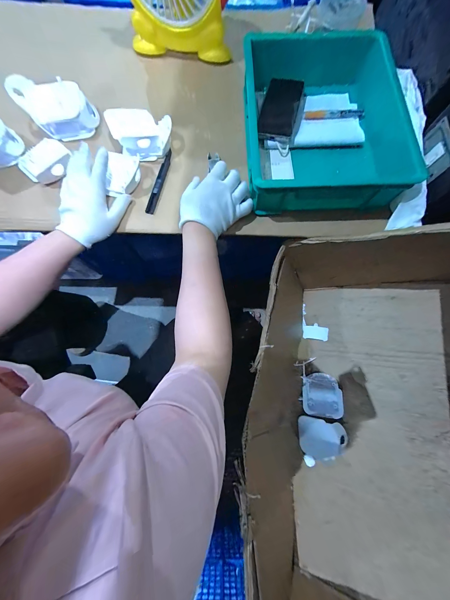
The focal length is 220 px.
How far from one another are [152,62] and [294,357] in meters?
0.787

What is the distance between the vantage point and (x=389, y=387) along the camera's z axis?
502mm

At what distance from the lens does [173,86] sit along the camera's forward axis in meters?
0.525

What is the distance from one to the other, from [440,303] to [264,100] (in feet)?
1.910

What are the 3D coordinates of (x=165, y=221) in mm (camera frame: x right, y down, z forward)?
(-111, -147, 412)

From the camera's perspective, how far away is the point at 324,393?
1.802 ft

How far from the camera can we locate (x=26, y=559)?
103 millimetres

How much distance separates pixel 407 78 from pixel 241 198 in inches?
14.96

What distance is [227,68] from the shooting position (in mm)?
472

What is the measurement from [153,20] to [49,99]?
0.274m

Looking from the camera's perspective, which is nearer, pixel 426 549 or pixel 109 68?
pixel 426 549

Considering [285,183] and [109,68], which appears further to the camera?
[109,68]

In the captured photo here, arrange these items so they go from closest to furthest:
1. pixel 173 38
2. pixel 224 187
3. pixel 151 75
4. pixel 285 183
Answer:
pixel 285 183 < pixel 224 187 < pixel 173 38 < pixel 151 75

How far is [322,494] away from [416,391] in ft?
1.040

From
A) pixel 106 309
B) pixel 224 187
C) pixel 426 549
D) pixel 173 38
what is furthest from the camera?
pixel 106 309

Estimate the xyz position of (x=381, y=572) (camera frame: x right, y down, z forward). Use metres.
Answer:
(0.304, 0.530, 0.426)

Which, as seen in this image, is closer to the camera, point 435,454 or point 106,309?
point 435,454

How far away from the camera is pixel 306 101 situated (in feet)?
1.482

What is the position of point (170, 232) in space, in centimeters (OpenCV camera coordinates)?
(-10.1, -12.7, 40.9)

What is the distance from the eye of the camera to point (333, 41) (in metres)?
0.386

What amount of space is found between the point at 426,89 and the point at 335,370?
0.616m

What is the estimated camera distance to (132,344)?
34.24 inches

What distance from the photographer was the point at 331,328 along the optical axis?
0.595 metres
